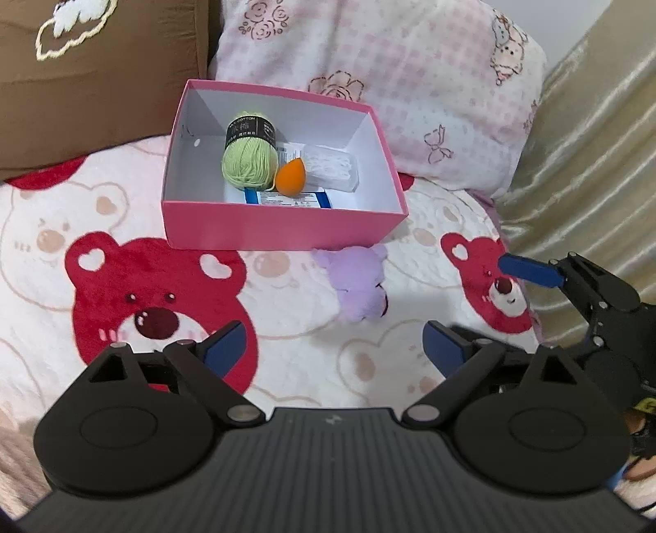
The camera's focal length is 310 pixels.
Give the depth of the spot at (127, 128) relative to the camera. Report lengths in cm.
Somewhere near 35.1 cm.
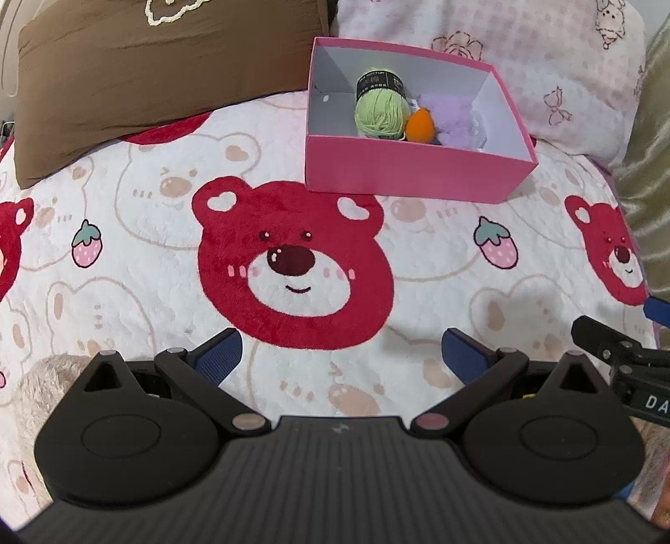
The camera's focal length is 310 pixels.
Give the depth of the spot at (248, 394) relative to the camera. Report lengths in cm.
Somewhere near 29.2 cm.
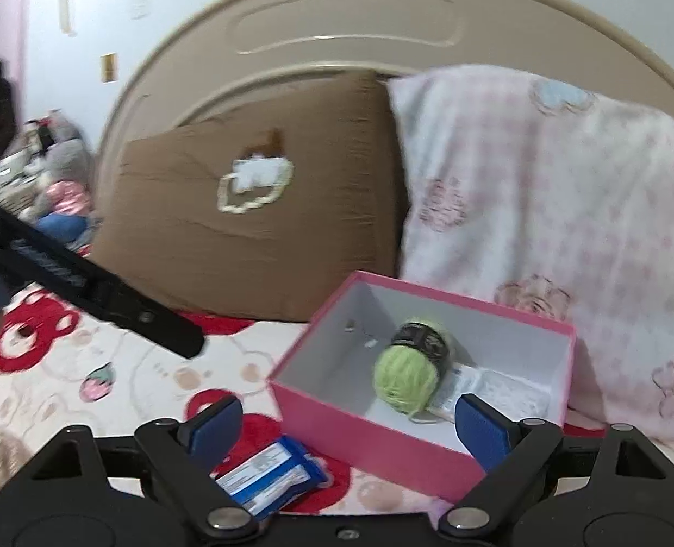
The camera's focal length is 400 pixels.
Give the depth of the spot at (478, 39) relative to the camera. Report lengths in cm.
Somewhere near 44.9 cm.
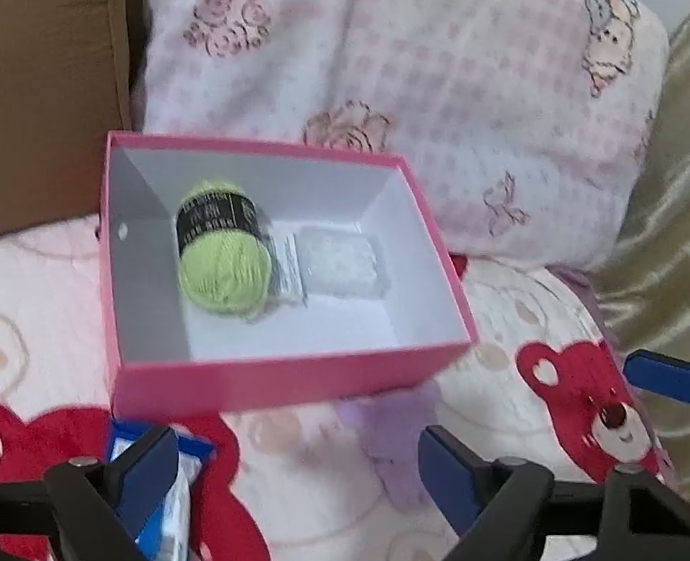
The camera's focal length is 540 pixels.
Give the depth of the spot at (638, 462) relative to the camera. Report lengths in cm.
Somewhere near 56.9 cm.
